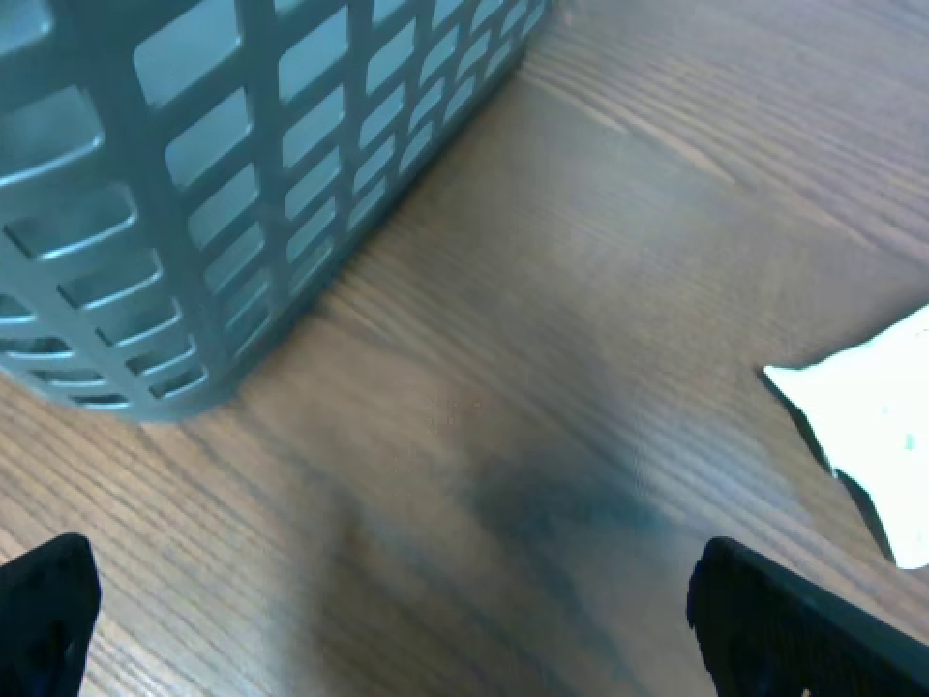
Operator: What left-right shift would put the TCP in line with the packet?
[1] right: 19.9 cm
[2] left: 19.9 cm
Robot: 1
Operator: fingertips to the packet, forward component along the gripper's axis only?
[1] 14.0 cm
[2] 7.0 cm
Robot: 1
